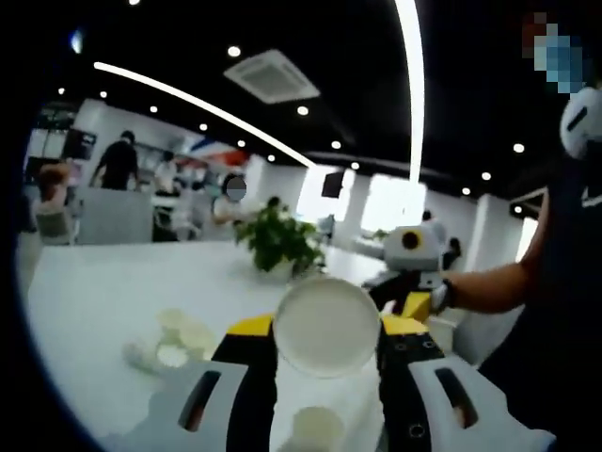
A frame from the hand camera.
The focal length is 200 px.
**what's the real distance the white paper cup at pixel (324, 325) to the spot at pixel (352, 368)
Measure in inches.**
About 1.1 inches

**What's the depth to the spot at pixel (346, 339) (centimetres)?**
About 8.8 centimetres

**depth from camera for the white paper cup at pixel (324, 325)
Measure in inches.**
About 3.7 inches

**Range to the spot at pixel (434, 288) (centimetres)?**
About 18.2 centimetres

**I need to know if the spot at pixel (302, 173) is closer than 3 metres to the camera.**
No

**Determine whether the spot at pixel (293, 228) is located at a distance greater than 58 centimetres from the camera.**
Yes

